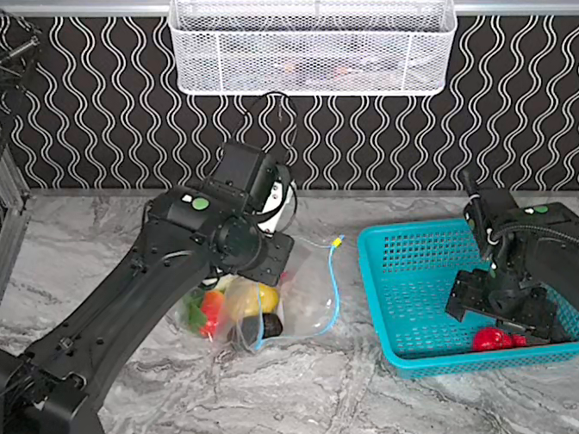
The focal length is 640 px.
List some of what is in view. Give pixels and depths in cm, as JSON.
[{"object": "orange red toy pepper", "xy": [214, 312], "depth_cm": 98.4}]
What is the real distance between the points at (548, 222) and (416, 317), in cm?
38.9
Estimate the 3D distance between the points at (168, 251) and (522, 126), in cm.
82.1
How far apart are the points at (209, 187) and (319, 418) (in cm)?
43.5
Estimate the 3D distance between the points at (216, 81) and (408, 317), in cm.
48.2
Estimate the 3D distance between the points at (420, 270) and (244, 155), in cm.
51.8
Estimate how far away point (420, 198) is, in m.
1.23
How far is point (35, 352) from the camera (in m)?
0.49
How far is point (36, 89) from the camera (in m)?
1.09
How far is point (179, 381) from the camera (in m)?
0.98
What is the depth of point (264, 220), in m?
0.73
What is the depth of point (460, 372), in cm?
97.0
